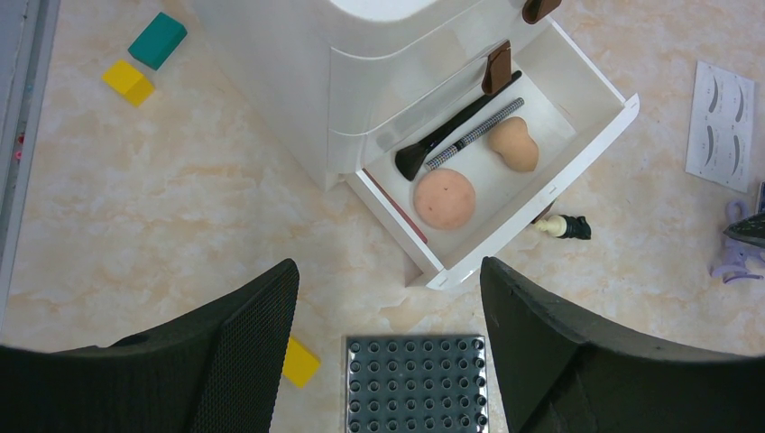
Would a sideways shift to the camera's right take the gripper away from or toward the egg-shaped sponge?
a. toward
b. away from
a
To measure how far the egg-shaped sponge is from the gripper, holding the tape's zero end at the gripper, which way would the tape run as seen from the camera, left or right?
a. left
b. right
b
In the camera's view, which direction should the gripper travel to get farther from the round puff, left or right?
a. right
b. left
b
